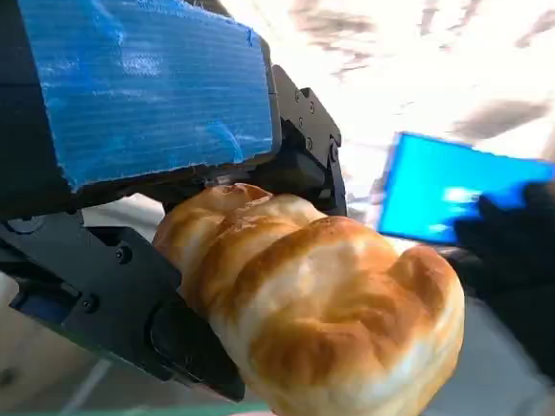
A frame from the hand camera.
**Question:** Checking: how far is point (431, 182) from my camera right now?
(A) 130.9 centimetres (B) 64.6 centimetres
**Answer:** A

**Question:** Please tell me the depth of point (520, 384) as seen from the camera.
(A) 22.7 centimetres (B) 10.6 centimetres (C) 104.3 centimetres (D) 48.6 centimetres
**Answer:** C

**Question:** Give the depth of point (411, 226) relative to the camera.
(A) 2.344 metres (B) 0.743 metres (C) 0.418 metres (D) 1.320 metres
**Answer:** D

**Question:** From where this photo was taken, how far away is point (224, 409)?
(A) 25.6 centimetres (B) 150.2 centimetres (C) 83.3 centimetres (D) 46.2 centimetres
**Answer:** D

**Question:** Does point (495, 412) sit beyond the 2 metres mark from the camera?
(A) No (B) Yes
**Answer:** A

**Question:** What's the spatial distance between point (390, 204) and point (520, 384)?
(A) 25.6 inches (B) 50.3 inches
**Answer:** A

